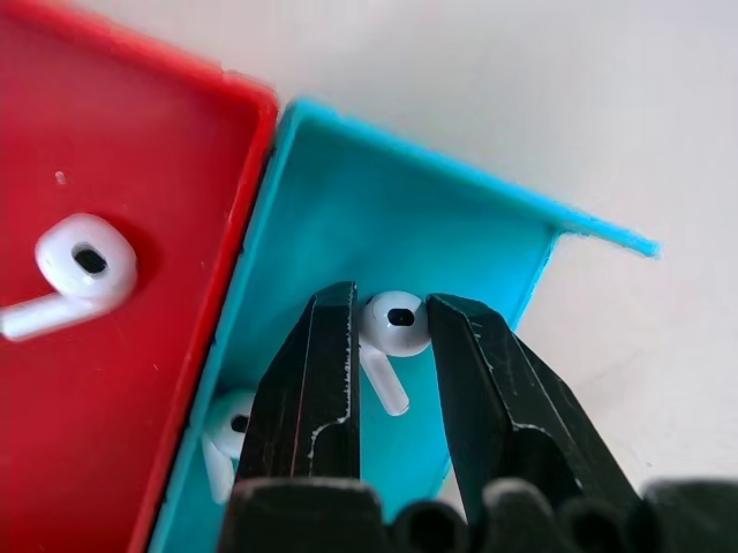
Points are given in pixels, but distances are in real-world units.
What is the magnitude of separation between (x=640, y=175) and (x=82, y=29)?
0.410ft

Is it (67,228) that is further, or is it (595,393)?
(595,393)

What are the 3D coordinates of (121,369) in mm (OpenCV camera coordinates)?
(-52, 20, 98)

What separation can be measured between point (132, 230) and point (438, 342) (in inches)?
2.58

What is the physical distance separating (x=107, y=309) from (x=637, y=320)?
0.133m

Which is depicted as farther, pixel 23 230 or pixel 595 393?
pixel 595 393

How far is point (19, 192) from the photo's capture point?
8.6 centimetres

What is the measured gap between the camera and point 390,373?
106 mm

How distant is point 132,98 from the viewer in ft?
0.275

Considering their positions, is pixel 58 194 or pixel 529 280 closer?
pixel 58 194

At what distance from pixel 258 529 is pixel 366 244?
0.068 m

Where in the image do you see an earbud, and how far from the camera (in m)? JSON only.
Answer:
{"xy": [392, 326], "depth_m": 0.098}

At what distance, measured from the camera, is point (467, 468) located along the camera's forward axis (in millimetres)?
72

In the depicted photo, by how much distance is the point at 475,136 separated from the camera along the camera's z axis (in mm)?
104

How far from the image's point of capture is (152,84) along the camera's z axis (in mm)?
84

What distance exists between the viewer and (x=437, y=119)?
3.98 inches

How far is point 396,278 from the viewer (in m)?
0.108

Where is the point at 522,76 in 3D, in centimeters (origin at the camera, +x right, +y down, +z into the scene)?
(3.6, -4.5, 10.3)

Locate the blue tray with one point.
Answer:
[462, 248]
